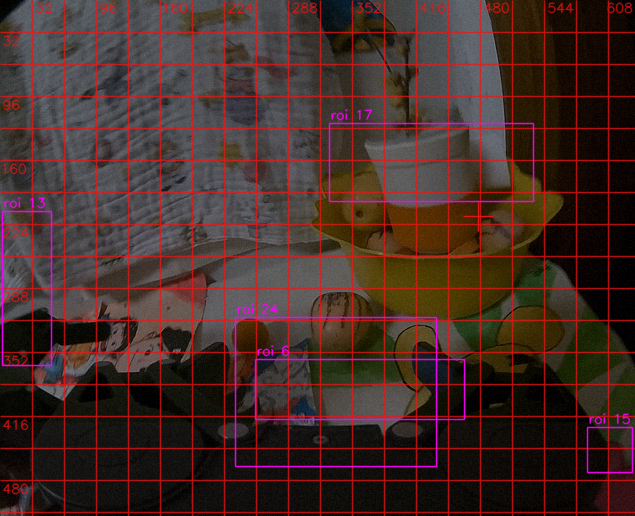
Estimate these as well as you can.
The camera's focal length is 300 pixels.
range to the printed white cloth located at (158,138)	260 millimeters
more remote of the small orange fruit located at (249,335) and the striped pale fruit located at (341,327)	the small orange fruit
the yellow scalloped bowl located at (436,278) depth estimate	190 millimeters
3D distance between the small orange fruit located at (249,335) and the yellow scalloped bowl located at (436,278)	170 millimeters
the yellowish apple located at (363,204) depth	262 millimeters
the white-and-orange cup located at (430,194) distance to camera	197 millimeters
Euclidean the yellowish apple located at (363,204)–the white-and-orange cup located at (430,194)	76 millimeters
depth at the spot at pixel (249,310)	330 millimeters
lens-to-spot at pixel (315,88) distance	243 millimeters
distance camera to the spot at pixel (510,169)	240 millimeters
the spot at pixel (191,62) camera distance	215 millimeters
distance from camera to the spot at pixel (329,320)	229 millimeters
